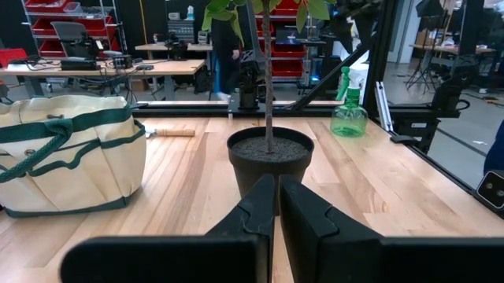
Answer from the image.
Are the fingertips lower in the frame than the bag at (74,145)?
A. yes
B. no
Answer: A. yes
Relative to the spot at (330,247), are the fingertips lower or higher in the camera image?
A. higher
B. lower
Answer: A. higher
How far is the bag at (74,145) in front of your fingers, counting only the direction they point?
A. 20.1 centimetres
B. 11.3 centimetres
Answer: A. 20.1 centimetres
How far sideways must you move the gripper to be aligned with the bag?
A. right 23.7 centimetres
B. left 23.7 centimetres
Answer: B. left 23.7 centimetres
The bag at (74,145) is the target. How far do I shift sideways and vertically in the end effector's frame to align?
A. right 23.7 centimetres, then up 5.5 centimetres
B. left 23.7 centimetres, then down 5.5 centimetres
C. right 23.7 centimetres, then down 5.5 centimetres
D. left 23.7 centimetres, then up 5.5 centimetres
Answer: B. left 23.7 centimetres, then down 5.5 centimetres
